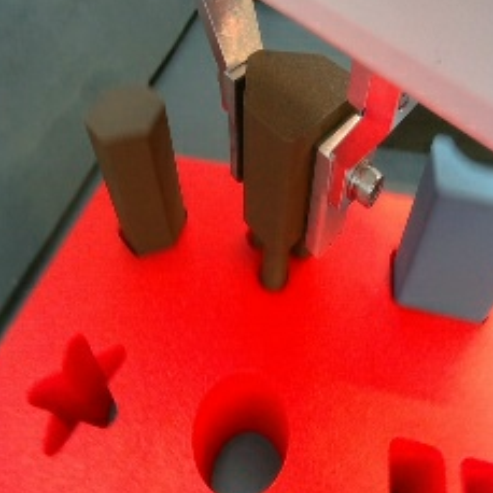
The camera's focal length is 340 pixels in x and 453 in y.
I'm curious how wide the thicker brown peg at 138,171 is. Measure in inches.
About 1.2 inches
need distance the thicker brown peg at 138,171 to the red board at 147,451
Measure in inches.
About 3.2 inches
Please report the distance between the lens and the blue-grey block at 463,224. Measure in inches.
About 4.7 inches
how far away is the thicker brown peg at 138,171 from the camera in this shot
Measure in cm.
About 14.0 centimeters
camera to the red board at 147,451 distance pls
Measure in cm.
About 12.1 centimeters
